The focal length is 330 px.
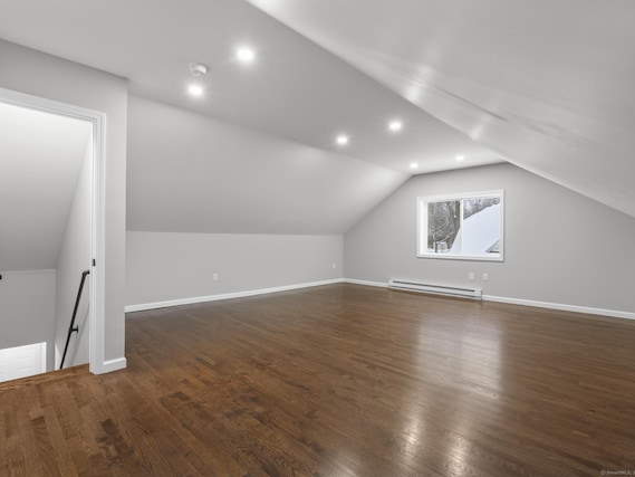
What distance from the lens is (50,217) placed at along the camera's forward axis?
12.8ft

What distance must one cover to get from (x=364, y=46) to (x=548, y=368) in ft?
10.2

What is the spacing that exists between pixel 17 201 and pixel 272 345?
326 centimetres

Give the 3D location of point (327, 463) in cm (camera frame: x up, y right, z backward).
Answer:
(-115, 5, -169)

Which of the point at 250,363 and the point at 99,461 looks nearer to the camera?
the point at 99,461

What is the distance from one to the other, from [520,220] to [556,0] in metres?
5.95

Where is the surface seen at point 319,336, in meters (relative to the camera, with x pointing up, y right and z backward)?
(-1.15, 0.02, -3.84)

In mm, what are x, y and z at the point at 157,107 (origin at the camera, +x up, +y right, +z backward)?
(1412, -1731, -3456)

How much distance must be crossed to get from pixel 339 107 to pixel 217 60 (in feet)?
4.66

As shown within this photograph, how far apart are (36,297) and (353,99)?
5.16 m

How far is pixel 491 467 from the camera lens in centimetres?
169

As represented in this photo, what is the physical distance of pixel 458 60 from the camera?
147 centimetres

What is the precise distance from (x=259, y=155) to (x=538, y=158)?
3.34 metres

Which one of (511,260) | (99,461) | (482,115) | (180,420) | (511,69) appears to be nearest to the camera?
(511,69)

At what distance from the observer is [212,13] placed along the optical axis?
2008mm

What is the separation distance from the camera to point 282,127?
4.19 meters

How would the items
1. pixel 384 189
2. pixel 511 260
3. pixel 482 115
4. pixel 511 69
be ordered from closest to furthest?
pixel 511 69, pixel 482 115, pixel 511 260, pixel 384 189

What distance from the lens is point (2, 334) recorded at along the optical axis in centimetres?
435

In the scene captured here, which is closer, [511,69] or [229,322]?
[511,69]

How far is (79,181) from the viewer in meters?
3.60

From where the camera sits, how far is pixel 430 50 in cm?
151

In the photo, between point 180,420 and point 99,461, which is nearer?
point 99,461

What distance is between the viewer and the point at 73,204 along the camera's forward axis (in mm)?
3879
